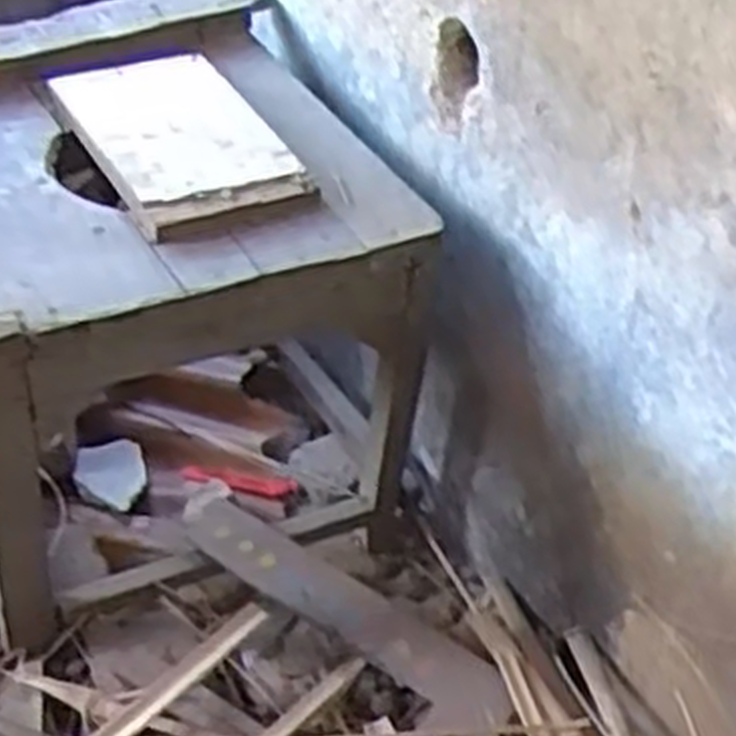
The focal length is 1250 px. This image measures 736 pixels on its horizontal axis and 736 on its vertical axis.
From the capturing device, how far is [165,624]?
122.2cm

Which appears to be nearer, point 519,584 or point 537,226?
point 537,226

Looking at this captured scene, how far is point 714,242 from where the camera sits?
0.897 metres

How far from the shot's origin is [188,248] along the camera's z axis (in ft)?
3.397

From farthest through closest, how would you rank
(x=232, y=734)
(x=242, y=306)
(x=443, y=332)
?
(x=443, y=332) → (x=232, y=734) → (x=242, y=306)

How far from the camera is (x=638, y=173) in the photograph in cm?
94.1

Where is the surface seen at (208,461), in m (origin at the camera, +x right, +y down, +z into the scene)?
(-0.182, 0.107, 1.432)

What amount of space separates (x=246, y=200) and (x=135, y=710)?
1.515 ft

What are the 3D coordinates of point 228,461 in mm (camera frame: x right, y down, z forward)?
(-159, 107, 1427)

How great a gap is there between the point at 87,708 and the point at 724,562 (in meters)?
0.591

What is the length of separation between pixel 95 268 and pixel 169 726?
0.424 metres

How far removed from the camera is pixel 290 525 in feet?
4.289

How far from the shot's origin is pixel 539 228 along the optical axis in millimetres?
1065

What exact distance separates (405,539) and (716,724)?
0.443 meters

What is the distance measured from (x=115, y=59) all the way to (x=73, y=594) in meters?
0.514

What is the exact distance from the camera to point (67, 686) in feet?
3.830

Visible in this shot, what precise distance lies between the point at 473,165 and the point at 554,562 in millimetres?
396

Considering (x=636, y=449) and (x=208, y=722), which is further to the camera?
(x=208, y=722)

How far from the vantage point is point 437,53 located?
43.54 inches

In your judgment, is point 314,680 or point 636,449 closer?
point 636,449

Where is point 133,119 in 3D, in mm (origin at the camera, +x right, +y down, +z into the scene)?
(-208, -221, 1132)

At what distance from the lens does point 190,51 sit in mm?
1246

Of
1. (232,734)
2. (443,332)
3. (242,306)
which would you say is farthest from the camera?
(443,332)
